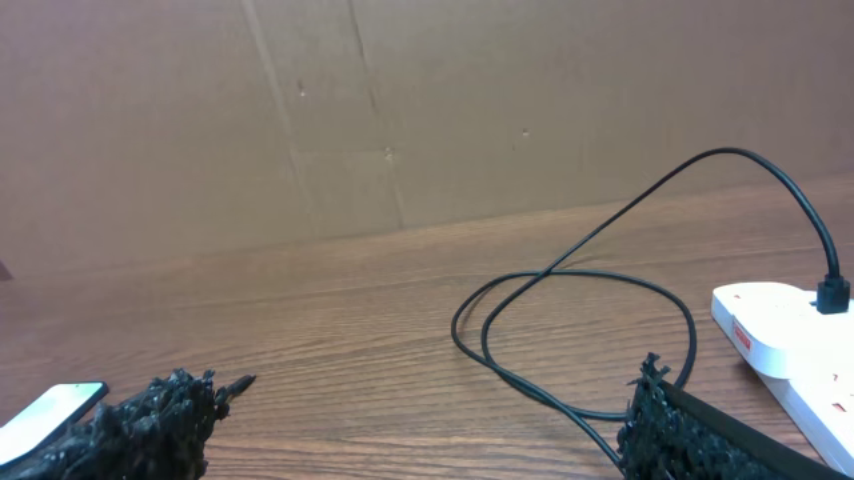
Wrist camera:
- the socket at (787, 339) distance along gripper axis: 5.4 inches.
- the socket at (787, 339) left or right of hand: Right.
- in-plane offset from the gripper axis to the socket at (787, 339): Right by 8.6 inches and down by 3.6 inches.
